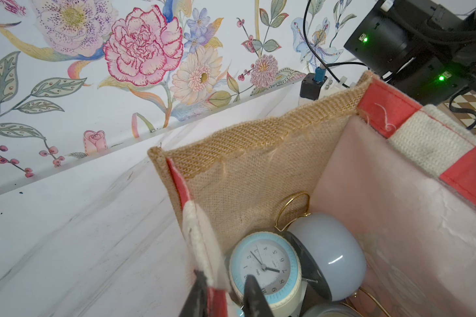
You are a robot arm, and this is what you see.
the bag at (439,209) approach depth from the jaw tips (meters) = 0.06
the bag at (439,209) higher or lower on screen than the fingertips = higher
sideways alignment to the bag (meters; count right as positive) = 0.15
